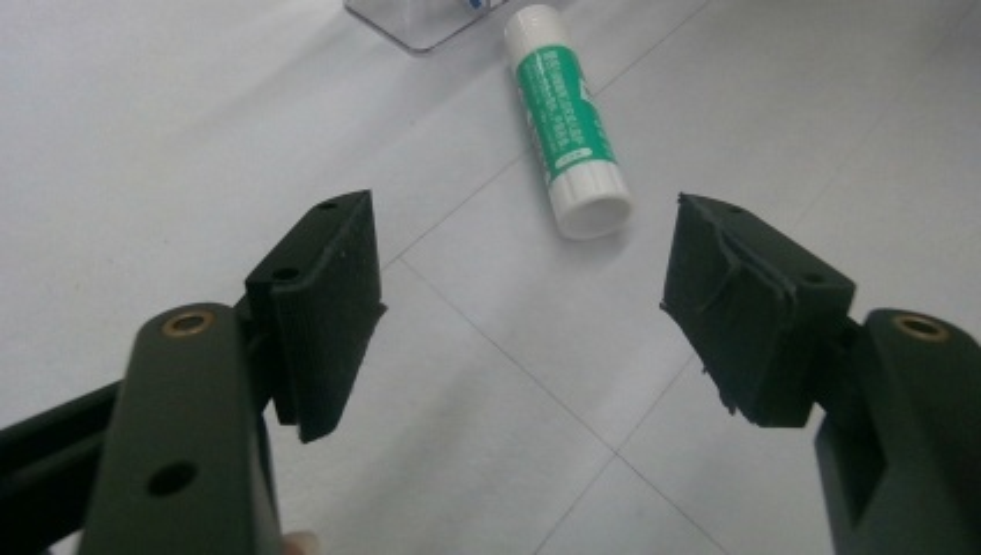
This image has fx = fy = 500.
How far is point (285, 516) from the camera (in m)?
0.134
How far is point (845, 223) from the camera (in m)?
0.178
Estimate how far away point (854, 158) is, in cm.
19.2
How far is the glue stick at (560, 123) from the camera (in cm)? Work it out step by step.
Physical span ≈ 2.4 cm
Endpoints: (531, 132), (598, 112)
Span in pixels = √((598 - 531)² + (132 - 112)²) = 70 px
Depth = focal length · physical span / span in pixels = 500 · 2.4 / 70 = 17.1 cm
